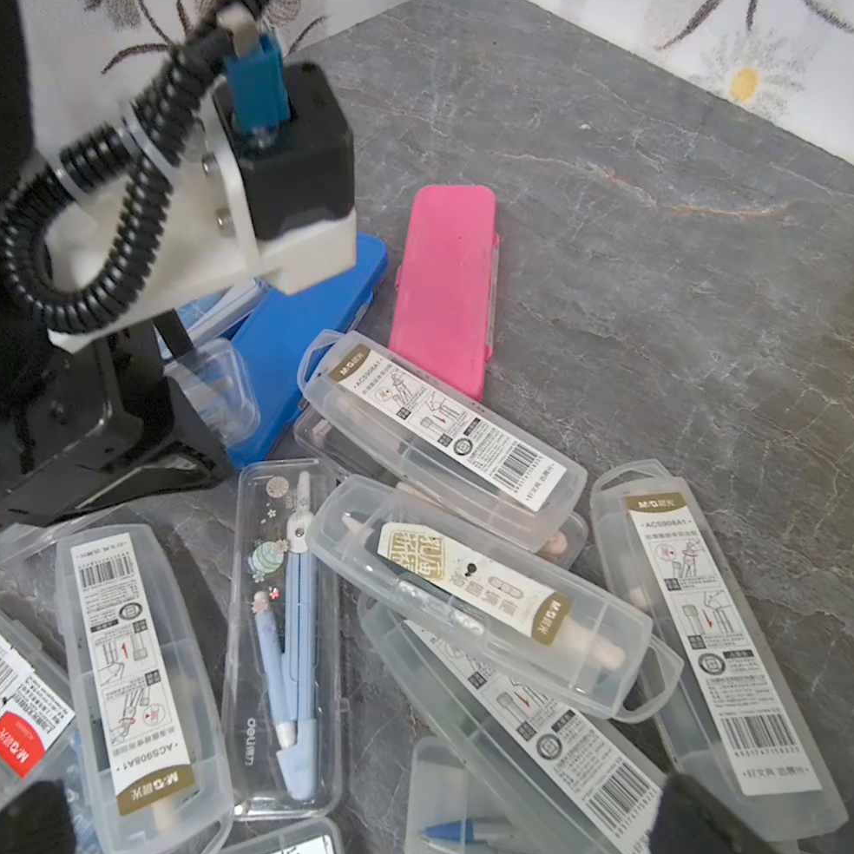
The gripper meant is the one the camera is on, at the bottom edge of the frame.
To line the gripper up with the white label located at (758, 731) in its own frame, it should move 13.1 cm right and 6.3 cm down.
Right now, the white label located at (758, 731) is 16.3 cm from the gripper tips.
